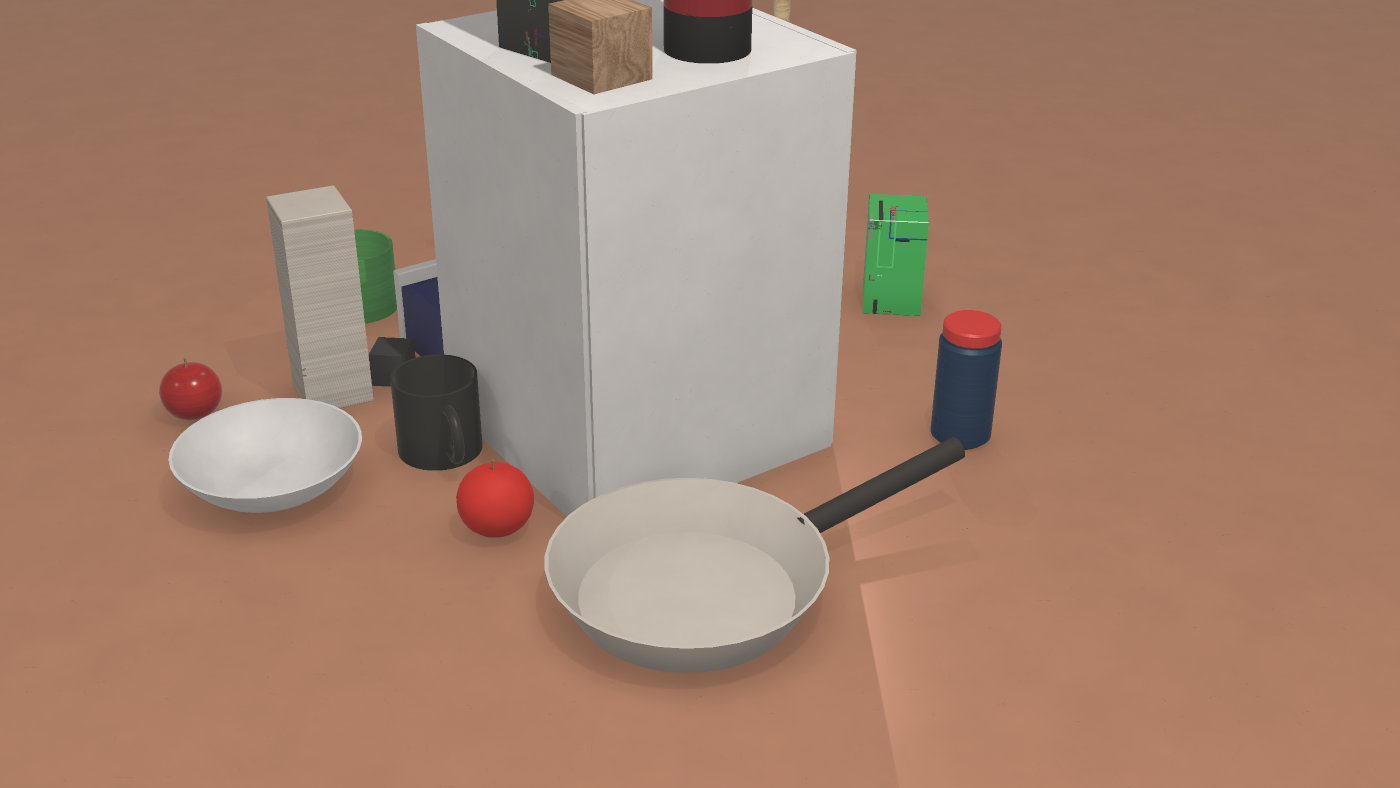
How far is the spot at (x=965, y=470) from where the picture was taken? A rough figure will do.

The spot at (x=965, y=470) is at a depth of 1.5 m.

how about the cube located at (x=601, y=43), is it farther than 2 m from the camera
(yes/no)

No

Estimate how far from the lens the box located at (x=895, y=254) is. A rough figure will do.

The distance from the camera to the box located at (x=895, y=254) comes out to 1.8 m.

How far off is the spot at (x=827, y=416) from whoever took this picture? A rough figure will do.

The image puts the spot at (x=827, y=416) at a depth of 1.5 m.

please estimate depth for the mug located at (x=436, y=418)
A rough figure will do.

The camera is separated from the mug located at (x=436, y=418) by 1.5 m.

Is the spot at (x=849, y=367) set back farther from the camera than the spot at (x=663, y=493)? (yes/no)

Yes

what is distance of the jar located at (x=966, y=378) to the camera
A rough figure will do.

Relative to the camera, the jar located at (x=966, y=378) sits at a depth of 1.5 m.

